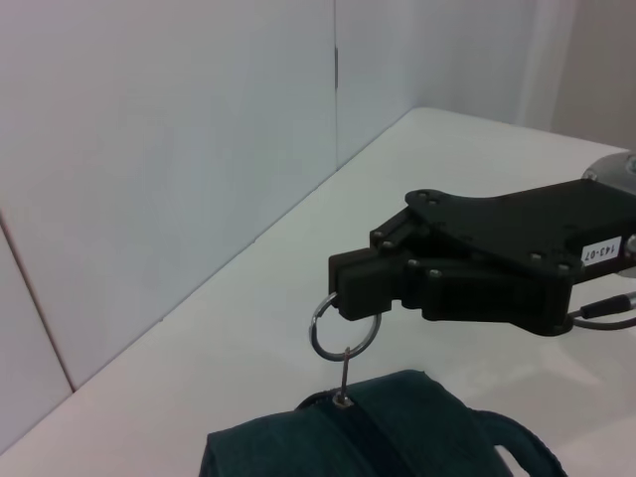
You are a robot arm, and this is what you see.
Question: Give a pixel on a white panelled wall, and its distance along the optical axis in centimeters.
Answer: [200, 149], 48.5 cm

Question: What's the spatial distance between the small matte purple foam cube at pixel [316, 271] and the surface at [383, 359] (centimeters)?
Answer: No small matte purple foam cube in view, so I can't say.

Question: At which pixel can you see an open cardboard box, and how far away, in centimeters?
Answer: I don't see any open cardboard box in this image.

